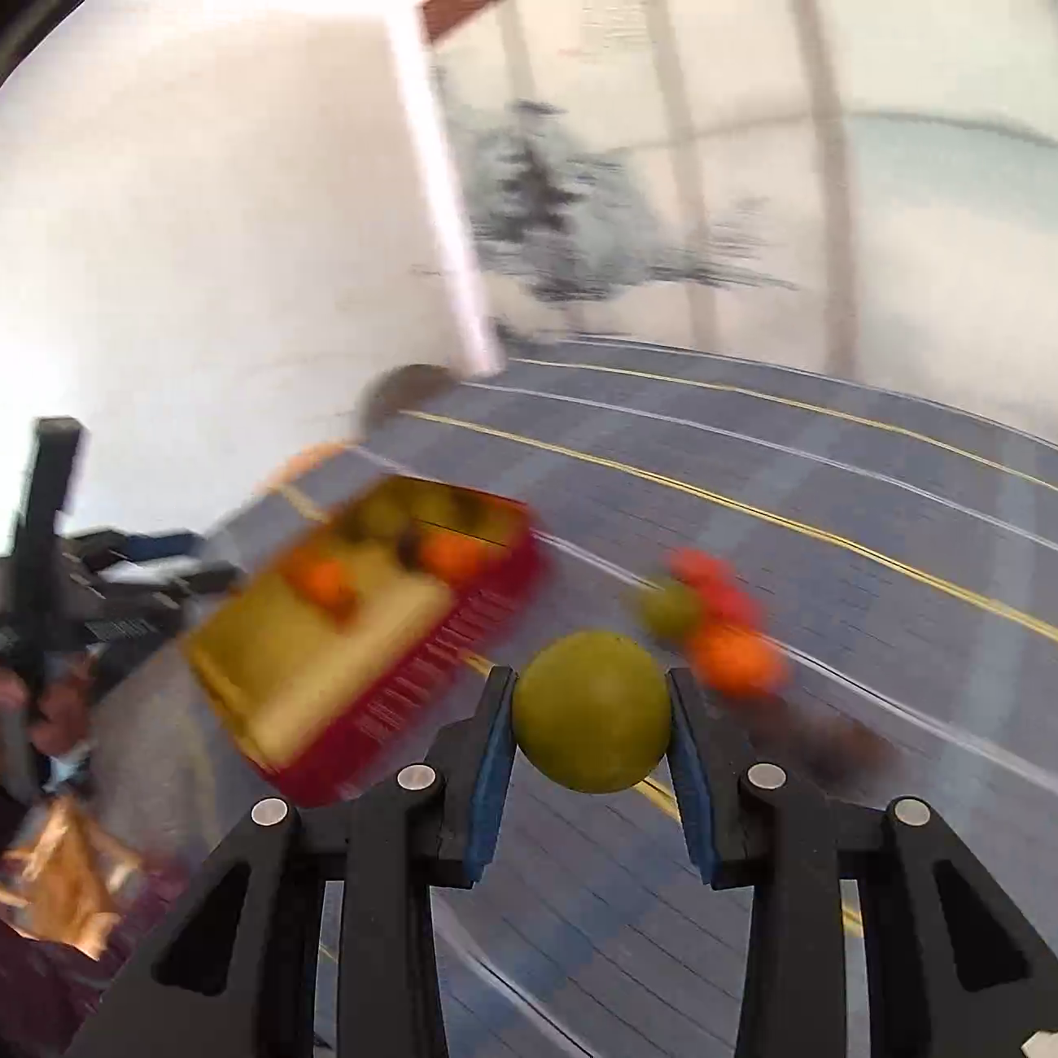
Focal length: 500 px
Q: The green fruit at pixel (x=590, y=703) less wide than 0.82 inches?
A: No.
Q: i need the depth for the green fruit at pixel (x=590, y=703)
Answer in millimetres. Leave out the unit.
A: 101
